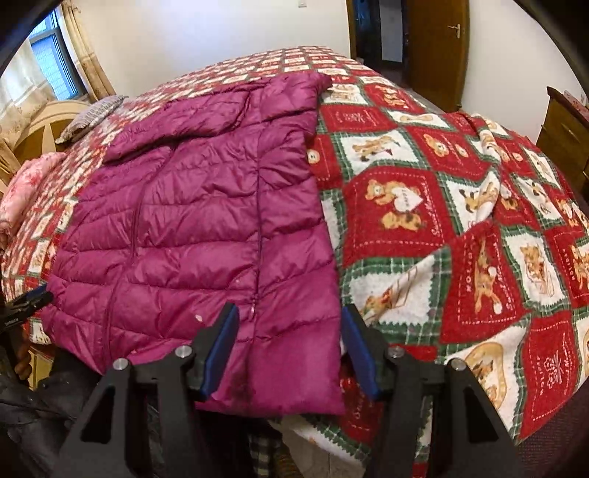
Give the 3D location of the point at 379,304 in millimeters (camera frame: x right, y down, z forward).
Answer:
(57, 34, 130)

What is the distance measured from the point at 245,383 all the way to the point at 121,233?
8.02 inches

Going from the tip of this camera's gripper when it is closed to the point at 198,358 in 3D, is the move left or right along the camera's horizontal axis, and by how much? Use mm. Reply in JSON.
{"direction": "left", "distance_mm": 35}

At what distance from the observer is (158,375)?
60 millimetres

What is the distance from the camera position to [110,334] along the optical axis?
148 millimetres

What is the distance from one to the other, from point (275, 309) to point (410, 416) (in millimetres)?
115

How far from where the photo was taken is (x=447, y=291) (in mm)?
116

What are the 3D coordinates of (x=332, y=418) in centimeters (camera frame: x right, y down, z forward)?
(3.1, 11.7, 12.3)

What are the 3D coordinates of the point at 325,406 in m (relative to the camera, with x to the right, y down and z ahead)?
(0.021, 0.085, 0.101)

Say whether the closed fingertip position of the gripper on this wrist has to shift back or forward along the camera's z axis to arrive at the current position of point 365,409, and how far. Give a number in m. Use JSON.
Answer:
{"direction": "back", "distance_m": 0.026}

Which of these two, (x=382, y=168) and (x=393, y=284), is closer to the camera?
(x=393, y=284)

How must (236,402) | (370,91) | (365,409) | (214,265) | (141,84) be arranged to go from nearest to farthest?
1. (365,409)
2. (236,402)
3. (214,265)
4. (370,91)
5. (141,84)

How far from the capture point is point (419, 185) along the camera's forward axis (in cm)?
17.9

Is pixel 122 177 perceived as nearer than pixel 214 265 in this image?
No

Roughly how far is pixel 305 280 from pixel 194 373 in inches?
4.08

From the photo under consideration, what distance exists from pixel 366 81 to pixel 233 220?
455mm

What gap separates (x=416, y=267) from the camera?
0.124m

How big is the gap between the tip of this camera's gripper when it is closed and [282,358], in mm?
30

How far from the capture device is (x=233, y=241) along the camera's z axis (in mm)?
183

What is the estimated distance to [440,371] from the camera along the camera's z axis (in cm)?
6.3

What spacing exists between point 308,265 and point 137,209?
0.192 m

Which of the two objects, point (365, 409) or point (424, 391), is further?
point (365, 409)

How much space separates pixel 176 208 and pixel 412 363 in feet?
0.728

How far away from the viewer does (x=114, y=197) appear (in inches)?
9.16

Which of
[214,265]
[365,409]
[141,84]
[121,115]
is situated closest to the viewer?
[365,409]

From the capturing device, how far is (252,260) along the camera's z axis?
6.74 inches

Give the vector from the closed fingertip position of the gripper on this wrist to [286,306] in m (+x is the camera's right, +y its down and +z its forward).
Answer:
(-0.002, 0.001, 0.020)
